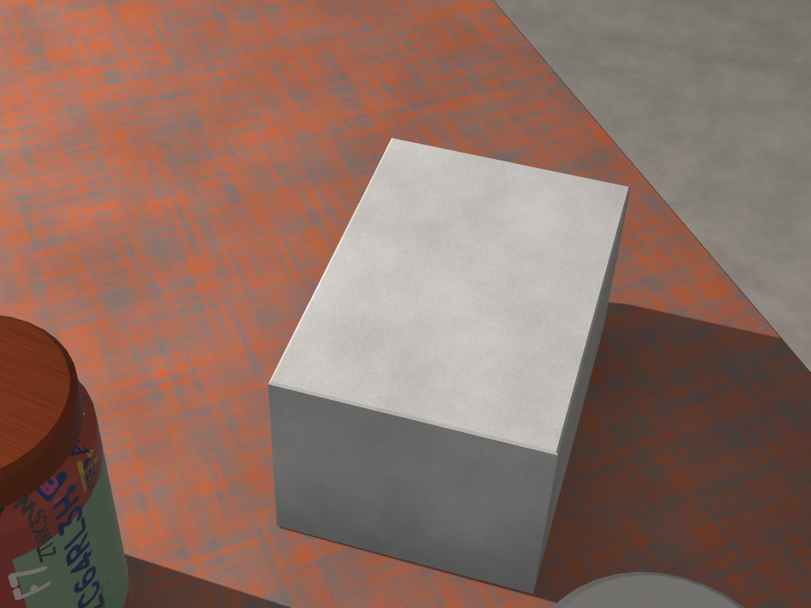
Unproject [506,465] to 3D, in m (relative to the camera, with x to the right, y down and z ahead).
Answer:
(0.032, 0.051, 0.417)

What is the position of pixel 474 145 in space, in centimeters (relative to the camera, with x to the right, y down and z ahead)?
(3.4, -7.8, 64.4)

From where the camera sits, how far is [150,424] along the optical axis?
511 millimetres

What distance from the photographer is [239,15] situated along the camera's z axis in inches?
28.36

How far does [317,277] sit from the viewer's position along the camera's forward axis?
0.573 m

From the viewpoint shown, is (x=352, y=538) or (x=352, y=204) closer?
(x=352, y=538)

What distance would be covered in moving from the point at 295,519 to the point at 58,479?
12.3cm

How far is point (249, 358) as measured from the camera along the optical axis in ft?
1.763

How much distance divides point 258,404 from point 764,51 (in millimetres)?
1562

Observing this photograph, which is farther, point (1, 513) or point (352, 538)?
point (352, 538)

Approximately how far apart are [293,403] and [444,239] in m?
0.090

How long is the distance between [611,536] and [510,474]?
8.0cm

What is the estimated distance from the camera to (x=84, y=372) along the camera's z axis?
20.83 inches

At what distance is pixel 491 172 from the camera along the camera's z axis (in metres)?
0.504

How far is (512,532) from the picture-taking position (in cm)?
43.9

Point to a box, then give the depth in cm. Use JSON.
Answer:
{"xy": [447, 362], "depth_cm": 43.2}

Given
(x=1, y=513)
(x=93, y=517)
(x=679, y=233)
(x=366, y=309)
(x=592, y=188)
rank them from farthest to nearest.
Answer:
(x=679, y=233) → (x=592, y=188) → (x=366, y=309) → (x=93, y=517) → (x=1, y=513)

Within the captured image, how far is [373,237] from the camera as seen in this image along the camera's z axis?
0.475m
